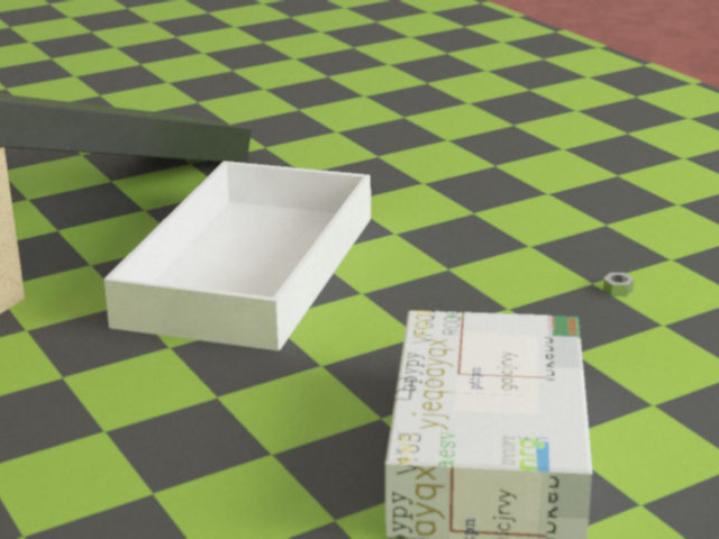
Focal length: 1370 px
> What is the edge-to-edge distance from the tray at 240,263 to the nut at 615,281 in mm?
101
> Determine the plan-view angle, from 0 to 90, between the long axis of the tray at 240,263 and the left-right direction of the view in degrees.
74
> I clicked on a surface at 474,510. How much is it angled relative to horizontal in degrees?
90
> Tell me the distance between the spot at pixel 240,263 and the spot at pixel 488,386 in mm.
160
